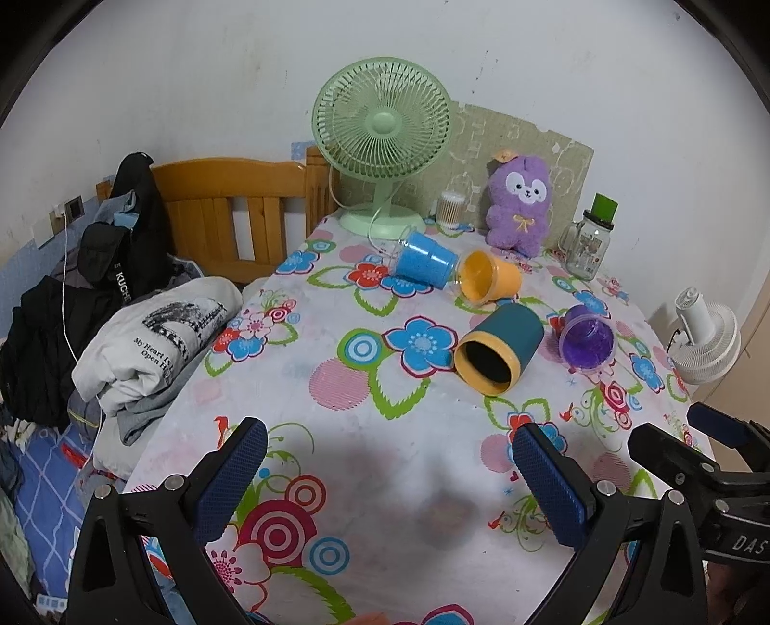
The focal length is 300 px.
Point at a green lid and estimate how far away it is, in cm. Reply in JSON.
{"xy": [602, 209], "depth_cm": 43.1}
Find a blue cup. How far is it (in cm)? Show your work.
Position in the image: (423, 261)
Opposite edges: (396, 249), (452, 273)
Size in the image = √((452 - 396)² + (273 - 249)²) = 61 px
True size ≈ 8.1 cm
Distance from the camera = focal length × true size / size in the image = 300 × 8.1 / 61 = 39.8 cm
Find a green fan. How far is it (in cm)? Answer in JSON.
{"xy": [380, 116], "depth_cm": 33.9}
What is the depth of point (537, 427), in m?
0.098
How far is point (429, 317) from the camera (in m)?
0.360
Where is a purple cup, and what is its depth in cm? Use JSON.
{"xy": [586, 341], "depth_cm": 34.3}
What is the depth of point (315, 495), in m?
0.188
